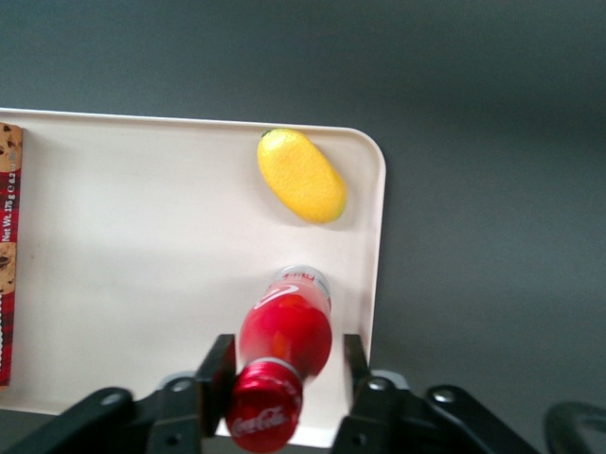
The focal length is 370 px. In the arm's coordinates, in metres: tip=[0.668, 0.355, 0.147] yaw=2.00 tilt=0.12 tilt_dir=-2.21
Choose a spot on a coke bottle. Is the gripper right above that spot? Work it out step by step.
Coke bottle: pixel (284, 340)
Going straight down, the gripper lands at: (284, 352)
Gap right in the picture ≈ -0.001 m
Gap up in the picture ≈ 0.004 m
Picture right, in the arm's axes = (cos(yaw), sin(yaw)) = (cos(2.00), sin(2.00)) = (-0.416, 0.909)
Picture up, in the arm's axes = (-sin(yaw), cos(yaw)) = (-0.909, -0.416)
Move = gap right * picture right + gap up * picture up = -0.001 * (-0.416, 0.909) + 0.004 * (-0.909, -0.416) = (-0.003, -0.003) m
Goal = tip + move = (0.668, 0.355) + (-0.003, -0.003) = (0.665, 0.352) m
Length of the move = sqrt((-0.003)^2 + (-0.003)^2) = 0.004 m
Lined up (within 0.02 m)? 0.004 < 0.02, so yes
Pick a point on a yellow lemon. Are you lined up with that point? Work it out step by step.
Yellow lemon: pixel (301, 176)
Going straight down, the gripper lands at: (284, 352)
Gap right in the picture ≈ 0.000 m
Gap up in the picture ≈ 0.087 m
Picture right, in the arm's axes = (cos(yaw), sin(yaw)) = (cos(2.00), sin(2.00)) = (-0.416, 0.909)
Picture up, in the arm's axes = (-sin(yaw), cos(yaw)) = (-0.909, -0.416)
Move = gap right * picture right + gap up * picture up = 0.000 * (-0.416, 0.909) + 0.087 * (-0.909, -0.416) = (-0.079, -0.036) m
Goal = tip + move = (0.668, 0.355) + (-0.079, -0.036) = (0.589, 0.319) m
Length of the move = sqrt((-0.079)^2 + (-0.036)^2) = 0.087 m
Lined up (within 0.02 m)? 0.087 >= 0.02, so no
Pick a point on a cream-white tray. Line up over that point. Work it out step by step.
Cream-white tray: pixel (142, 236)
Going straight down, the gripper lands at: (284, 352)
Gap right in the picture ≈ -0.145 m
Gap up in the picture ≈ 0.043 m
Picture right, in the arm's axes = (cos(yaw), sin(yaw)) = (cos(2.00), sin(2.00)) = (-0.416, 0.909)
Picture up, in the arm's axes = (-sin(yaw), cos(yaw)) = (-0.909, -0.416)
Move = gap right * picture right + gap up * picture up = -0.145 * (-0.416, 0.909) + 0.043 * (-0.909, -0.416) = (0.021, -0.150) m
Goal = tip + move = (0.668, 0.355) + (0.021, -0.150) = (0.689, 0.205) m
Length of the move = sqrt(0.021^2 + (-0.150)^2) = 0.151 m
Lined up already (within 0.02 m)? 0.151 >= 0.02, so no
